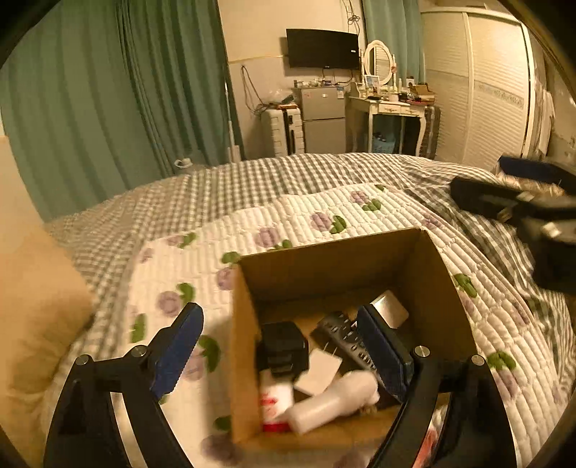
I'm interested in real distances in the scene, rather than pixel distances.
The spot at pixel (150,229) and the spot at pixel (208,376) are 0.33 m apart.
The spot at pixel (299,98) and the spot at pixel (430,135) sit about 1.52 m from each other.
In the real scene, the spot at pixel (352,79) and the spot at pixel (314,397) are separated by 2.52 m, point to point.
